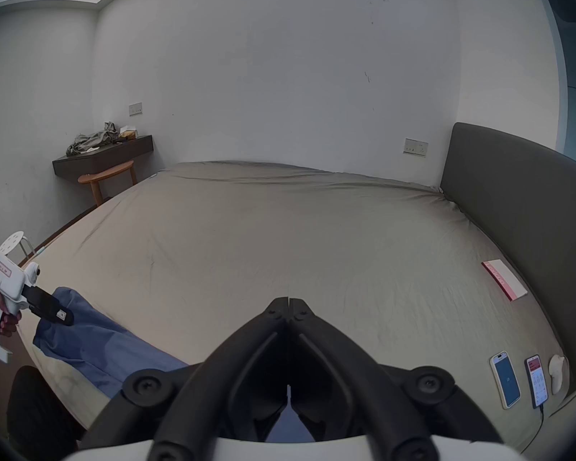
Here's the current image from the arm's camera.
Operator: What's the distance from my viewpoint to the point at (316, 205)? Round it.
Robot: ~34 in
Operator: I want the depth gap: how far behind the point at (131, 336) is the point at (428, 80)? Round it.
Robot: ~21 in
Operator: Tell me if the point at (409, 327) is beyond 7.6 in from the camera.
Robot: Yes
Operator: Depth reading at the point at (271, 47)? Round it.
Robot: ~36 in
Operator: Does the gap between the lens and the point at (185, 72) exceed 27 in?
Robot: Yes
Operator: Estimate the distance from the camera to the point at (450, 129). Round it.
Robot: ~39 in
